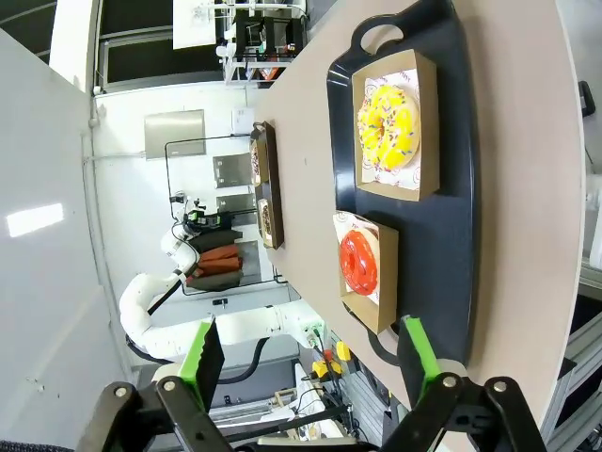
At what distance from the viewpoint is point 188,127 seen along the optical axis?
4175 mm

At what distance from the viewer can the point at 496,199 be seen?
0.847 feet

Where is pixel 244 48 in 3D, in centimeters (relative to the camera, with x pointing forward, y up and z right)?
(291.6, 177.9, -55.7)

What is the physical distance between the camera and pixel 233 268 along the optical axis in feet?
14.371

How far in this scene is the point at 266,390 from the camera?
477.0cm

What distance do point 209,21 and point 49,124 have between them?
189.4 cm

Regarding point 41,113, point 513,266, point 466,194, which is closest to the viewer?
point 513,266

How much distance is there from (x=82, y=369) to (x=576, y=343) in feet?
12.437

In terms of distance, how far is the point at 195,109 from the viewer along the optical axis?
4.168m

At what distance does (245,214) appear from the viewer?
450.1 cm

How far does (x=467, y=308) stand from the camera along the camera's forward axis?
30.3cm

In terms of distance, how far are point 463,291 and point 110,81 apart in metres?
5.026

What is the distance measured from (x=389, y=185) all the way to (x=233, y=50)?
3036 millimetres

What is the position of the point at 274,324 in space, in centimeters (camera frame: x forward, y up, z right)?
(116.1, -31.5, -9.8)

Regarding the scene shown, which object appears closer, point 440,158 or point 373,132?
point 440,158

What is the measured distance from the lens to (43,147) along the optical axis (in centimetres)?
255.1

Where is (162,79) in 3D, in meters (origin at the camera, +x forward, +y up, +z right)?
(4.062, 2.104, -1.908)

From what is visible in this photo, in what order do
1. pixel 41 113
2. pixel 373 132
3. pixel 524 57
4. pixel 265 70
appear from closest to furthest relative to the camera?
pixel 524 57 → pixel 373 132 → pixel 41 113 → pixel 265 70

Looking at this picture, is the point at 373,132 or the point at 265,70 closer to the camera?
the point at 373,132

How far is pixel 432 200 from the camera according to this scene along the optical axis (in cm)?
33.7

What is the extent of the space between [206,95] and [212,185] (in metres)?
1.230

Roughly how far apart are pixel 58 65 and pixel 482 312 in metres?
4.825

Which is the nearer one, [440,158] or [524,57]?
[524,57]
